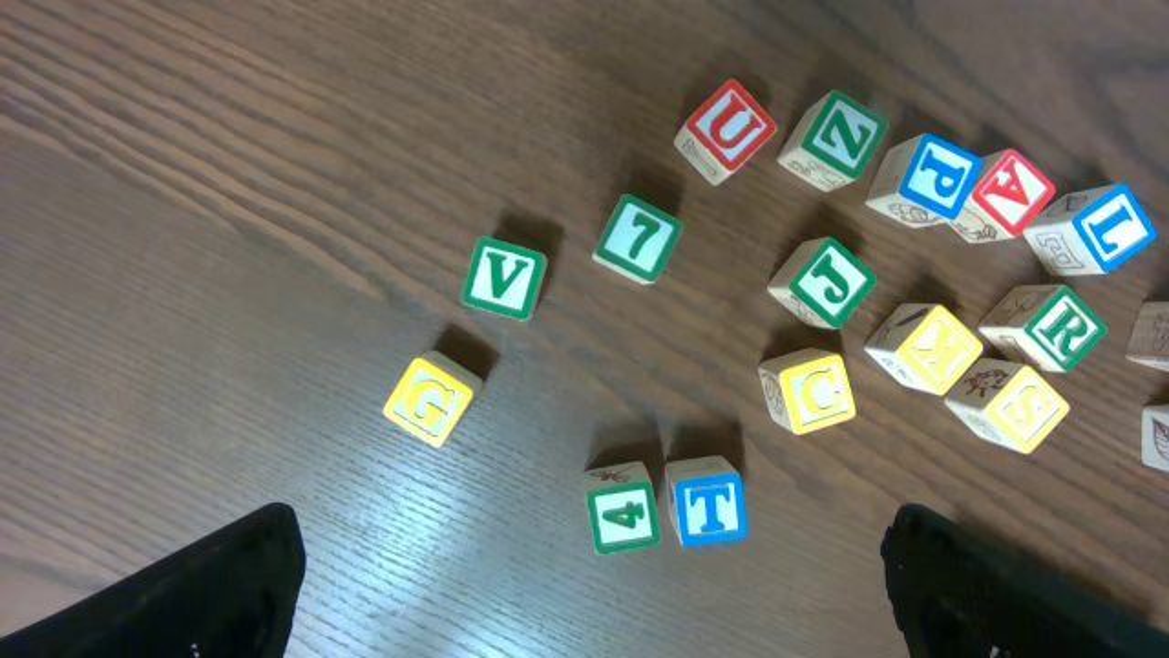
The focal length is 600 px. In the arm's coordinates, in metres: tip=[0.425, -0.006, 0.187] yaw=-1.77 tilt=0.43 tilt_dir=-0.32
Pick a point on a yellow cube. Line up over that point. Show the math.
Yellow cube: at (435, 390)
Spot straight below the gripper: (564, 386)
Error right in the picture ≈ -0.056 m
Error up in the picture ≈ 0.001 m
Picture right, in the arm's axes = (cos(yaw), sin(yaw)) = (cos(-1.77), sin(-1.77)) = (-0.198, -0.980)
Picture up, in the arm's axes = (-sin(yaw), cos(yaw)) = (0.980, -0.198)
Move = error right × picture right + error up × picture up = -0.056 × (-0.198, -0.980) + 0.001 × (0.980, -0.198) = (0.012, 0.055) m
New position = tip + move = (0.425, -0.006) + (0.012, 0.055) = (0.437, 0.049) m
Length of the move = √(0.012² + 0.055²) = 0.056 m
Lined up already (within 0.02 m)? 0.056 ≥ 0.02, so no
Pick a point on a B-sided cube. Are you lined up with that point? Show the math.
B-sided cube: at (822, 284)
Spot straight below the gripper: (564, 386)
Error right in the picture ≈ 0.112 m
Error up in the picture ≈ 0.049 m
Picture right, in the arm's axes = (cos(yaw), sin(yaw)) = (cos(-1.77), sin(-1.77)) = (-0.198, -0.980)
Picture up, in the arm's axes = (-sin(yaw), cos(yaw)) = (0.980, -0.198)
Move = error right × picture right + error up × picture up = 0.112 × (-0.198, -0.980) + 0.049 × (0.980, -0.198) = (0.026, -0.119) m
New position = tip + move = (0.425, -0.006) + (0.026, -0.119) = (0.451, -0.125) m
Length of the move = √(0.026² + (-0.119)²) = 0.122 m
Lined up (within 0.02 m)? 0.122 ≥ 0.02, so no
